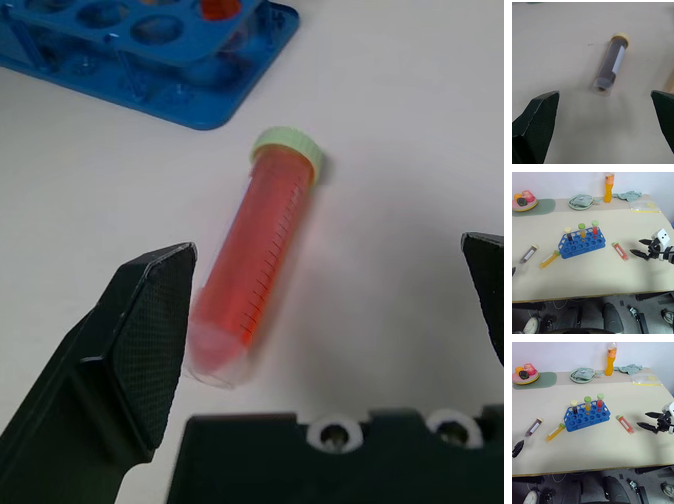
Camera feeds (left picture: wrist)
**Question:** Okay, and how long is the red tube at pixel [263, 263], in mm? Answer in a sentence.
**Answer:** The estimate for the length of the red tube at pixel [263, 263] is 117 mm.

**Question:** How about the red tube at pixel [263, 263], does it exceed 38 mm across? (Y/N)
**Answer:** N.

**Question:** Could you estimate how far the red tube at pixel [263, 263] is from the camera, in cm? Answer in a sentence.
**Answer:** From the viewpoint of this photo, the red tube at pixel [263, 263] is 16.5 cm away.

